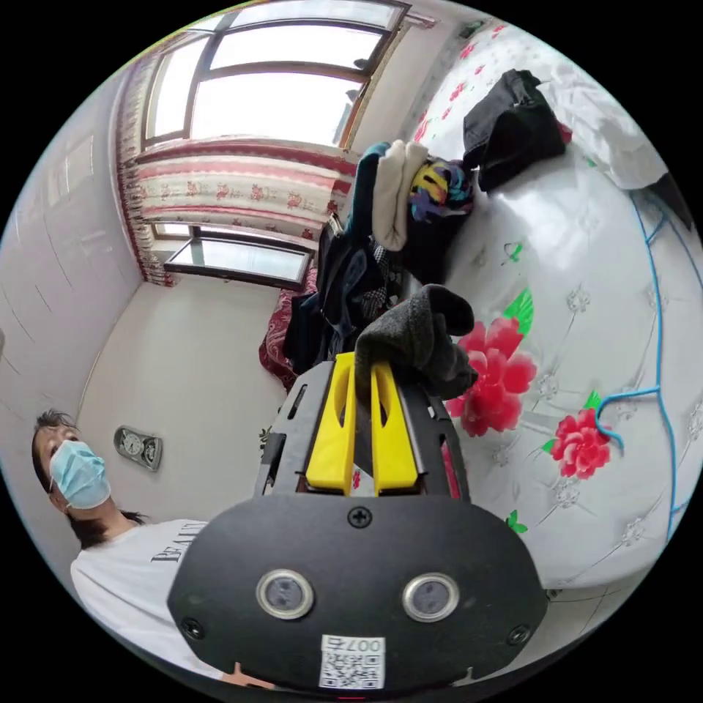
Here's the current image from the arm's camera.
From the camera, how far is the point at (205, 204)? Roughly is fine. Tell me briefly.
Roughly 116 cm.

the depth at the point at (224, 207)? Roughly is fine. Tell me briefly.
Approximately 122 cm.

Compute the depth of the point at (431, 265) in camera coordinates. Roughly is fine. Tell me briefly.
46 cm, roughly.

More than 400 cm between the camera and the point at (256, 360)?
Nope

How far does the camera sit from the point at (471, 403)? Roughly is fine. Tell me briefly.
Around 31 cm.

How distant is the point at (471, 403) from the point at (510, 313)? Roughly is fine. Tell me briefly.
Roughly 16 cm in a straight line.

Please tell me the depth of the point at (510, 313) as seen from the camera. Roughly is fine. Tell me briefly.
26 cm or so.

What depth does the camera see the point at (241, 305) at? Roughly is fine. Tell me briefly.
193 cm, roughly.

